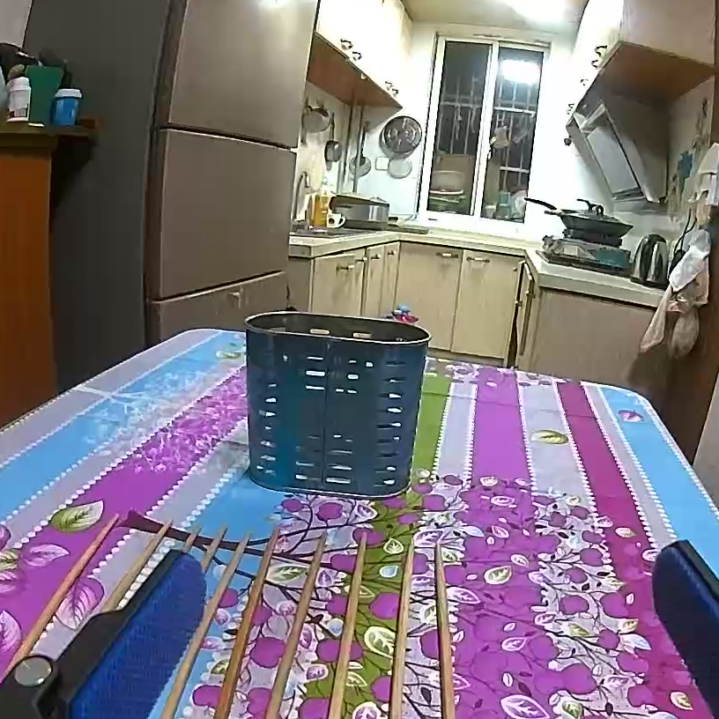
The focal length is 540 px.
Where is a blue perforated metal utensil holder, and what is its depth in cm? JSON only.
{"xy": [330, 385], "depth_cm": 42.7}
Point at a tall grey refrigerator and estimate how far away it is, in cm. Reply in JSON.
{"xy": [179, 11], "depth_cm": 77.7}
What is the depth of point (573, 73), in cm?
312.8
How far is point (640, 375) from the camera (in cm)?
184.6
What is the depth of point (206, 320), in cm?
115.4
